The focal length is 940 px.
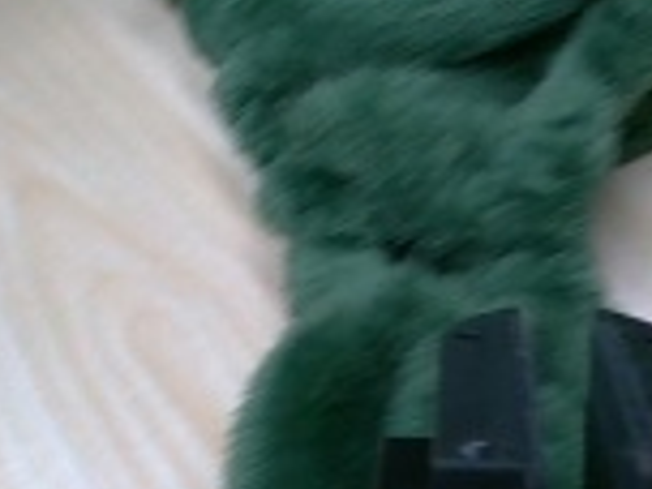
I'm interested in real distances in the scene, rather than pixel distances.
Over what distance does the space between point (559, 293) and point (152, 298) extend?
0.279 feet

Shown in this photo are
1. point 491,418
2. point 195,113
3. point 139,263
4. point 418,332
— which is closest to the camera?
point 491,418

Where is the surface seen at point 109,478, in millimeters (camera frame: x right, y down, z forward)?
(-38, 42, 170)

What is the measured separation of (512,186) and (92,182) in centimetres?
10.6

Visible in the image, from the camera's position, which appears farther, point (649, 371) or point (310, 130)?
point (310, 130)

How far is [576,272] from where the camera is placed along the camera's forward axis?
15.5cm

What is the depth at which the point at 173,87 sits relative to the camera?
9.28 inches

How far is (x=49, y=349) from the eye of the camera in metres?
0.192

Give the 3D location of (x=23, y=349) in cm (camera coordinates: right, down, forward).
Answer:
(-5.9, 2.1, 19.3)

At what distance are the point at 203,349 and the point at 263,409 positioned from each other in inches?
2.51

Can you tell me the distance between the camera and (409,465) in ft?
0.279

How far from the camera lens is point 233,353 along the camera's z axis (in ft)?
0.596

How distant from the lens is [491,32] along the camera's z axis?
17.2 cm

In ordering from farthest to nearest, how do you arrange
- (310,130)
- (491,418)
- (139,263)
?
(139,263) → (310,130) → (491,418)

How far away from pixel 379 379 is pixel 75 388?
74 mm

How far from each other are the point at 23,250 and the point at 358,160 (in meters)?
0.085

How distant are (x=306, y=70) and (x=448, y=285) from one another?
0.173 ft

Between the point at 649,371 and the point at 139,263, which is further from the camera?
the point at 139,263

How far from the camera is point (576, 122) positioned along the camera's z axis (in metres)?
0.159

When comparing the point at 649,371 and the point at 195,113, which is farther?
the point at 195,113

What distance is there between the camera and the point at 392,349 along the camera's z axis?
0.140 meters

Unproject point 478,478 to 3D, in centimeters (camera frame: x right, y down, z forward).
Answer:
(1.2, 1.8, 7.0)

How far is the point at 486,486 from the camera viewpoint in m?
0.070
